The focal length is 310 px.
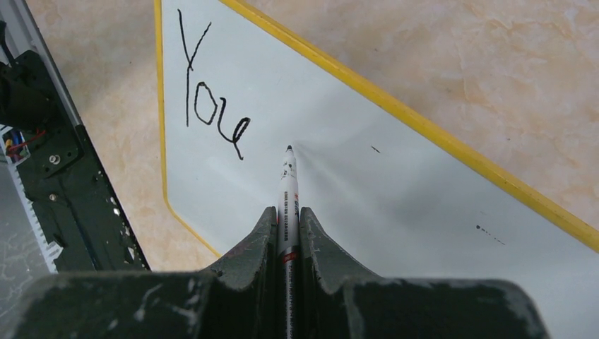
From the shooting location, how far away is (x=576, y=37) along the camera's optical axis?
1.137ft

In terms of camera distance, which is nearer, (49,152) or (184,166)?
(184,166)

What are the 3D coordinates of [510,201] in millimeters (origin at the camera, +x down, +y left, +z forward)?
(14, -99, 142)

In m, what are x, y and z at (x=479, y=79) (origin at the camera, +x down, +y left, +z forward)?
(-0.109, -0.213, 0.358)

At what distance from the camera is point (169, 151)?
0.298 metres

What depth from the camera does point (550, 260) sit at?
0.479 feet

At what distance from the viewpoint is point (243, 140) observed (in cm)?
22.5

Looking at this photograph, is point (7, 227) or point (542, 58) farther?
point (7, 227)

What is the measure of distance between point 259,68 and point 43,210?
438 millimetres

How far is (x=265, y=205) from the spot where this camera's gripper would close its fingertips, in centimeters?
11.0

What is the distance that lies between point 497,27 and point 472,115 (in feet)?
0.370

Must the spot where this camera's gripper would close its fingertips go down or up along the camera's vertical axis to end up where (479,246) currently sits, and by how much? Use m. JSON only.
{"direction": "down", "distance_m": 0.020}

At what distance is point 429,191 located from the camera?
164 millimetres

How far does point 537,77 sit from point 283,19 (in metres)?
0.318

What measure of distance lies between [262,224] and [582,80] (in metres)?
0.421

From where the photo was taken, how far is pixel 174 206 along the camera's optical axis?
369 mm

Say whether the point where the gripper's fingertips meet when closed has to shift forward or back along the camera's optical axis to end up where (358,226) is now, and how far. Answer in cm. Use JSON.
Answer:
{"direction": "forward", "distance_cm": 5.7}

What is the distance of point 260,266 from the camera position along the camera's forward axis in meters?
0.076

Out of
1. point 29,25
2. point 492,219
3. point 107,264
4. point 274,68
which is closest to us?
point 492,219

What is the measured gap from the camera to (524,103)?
0.347 meters

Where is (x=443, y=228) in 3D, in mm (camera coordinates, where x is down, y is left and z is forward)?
(32, -80, 170)

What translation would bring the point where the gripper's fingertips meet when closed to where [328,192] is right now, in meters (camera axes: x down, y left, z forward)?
(-0.007, -0.023, 0.055)

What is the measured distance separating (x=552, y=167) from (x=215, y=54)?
1.208ft

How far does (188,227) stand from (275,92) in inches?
10.07

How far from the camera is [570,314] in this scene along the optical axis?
15.4 centimetres

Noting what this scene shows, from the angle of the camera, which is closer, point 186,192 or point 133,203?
point 186,192

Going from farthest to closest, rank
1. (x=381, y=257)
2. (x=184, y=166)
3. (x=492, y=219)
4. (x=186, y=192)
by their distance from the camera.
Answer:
(x=186, y=192), (x=184, y=166), (x=381, y=257), (x=492, y=219)
